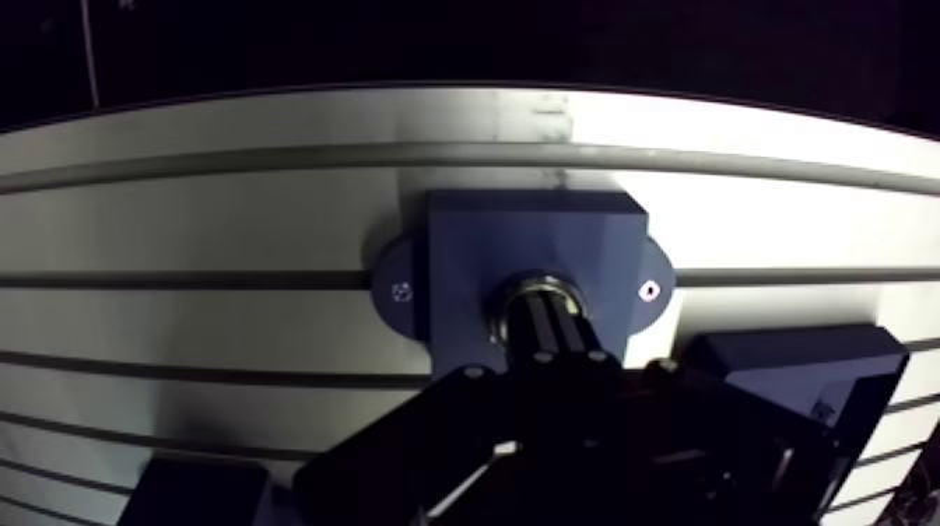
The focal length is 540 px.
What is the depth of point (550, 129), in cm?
18.4
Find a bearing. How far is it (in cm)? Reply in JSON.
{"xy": [536, 286], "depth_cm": 17.8}
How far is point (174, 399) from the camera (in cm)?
23.7
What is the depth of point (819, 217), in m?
0.20
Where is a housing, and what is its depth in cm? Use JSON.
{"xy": [476, 238], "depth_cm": 17.5}
